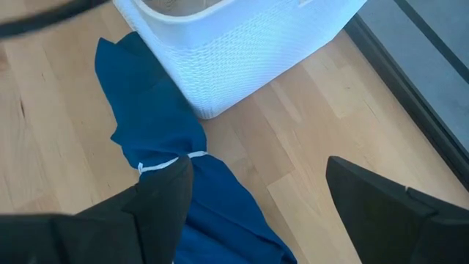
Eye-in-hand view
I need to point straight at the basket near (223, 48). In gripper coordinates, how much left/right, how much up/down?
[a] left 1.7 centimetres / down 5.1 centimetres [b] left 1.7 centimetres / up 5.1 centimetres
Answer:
b
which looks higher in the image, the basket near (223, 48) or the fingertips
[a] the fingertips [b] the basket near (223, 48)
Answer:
b
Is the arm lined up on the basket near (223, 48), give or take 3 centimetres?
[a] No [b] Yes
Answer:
a
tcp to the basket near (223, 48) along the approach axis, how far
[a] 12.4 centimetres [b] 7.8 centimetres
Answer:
b
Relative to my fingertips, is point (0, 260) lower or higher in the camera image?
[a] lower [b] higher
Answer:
a
